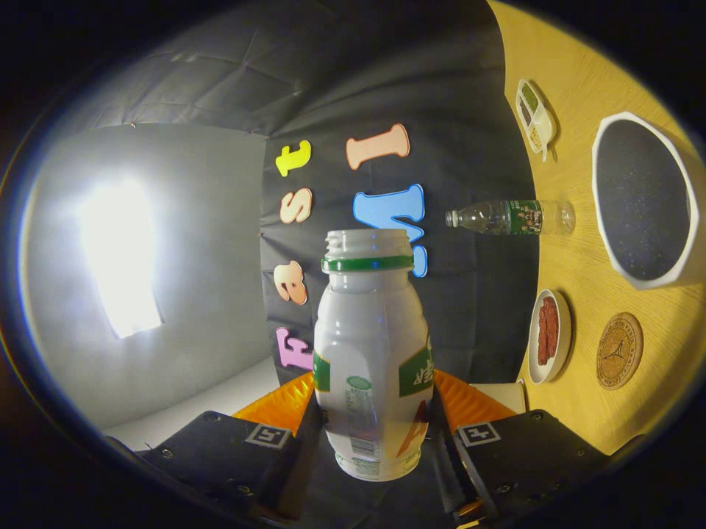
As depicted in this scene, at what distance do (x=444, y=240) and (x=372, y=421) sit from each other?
2.405 feet

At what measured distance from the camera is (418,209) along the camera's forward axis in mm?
796

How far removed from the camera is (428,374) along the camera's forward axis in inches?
3.68

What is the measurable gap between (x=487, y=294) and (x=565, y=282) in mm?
398

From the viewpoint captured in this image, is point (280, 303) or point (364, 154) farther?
point (280, 303)

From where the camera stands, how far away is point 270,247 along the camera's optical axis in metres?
1.238

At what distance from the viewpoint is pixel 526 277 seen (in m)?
0.595

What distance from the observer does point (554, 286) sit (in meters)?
0.333

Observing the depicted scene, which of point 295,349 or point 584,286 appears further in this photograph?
point 295,349

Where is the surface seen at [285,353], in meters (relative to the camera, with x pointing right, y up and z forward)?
(-0.389, -0.560, 1.232)

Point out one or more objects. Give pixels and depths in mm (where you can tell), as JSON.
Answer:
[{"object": "cup", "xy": [691, 250]}, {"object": "coaster", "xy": [619, 350]}, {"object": "tabletop", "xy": [585, 242], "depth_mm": 218}]

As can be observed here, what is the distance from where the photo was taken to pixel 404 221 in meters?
0.825

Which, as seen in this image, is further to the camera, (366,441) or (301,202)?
(301,202)

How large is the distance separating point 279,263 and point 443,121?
1.048 metres

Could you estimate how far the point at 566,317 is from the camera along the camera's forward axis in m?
0.231

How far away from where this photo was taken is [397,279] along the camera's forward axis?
9.2 cm

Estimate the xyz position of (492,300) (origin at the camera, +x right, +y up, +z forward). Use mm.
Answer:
(434, -129, 658)

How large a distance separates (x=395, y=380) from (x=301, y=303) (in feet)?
3.619
